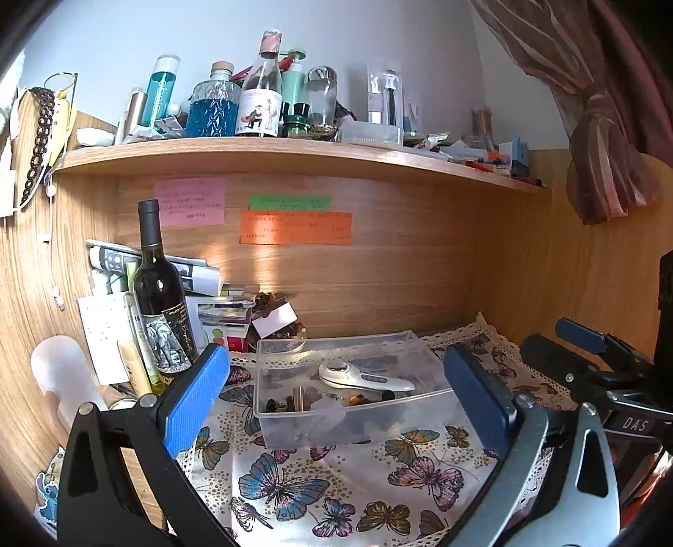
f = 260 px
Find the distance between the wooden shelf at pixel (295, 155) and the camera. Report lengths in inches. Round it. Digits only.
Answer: 10
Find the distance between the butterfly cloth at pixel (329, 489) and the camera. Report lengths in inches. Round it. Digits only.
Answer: 8
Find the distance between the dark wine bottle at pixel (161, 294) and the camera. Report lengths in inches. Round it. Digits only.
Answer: 10
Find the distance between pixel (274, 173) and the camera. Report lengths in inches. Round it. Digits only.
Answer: 16
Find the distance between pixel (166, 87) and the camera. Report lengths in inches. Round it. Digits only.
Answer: 10
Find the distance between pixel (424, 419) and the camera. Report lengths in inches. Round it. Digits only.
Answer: 11
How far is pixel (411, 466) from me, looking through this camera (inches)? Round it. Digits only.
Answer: 9
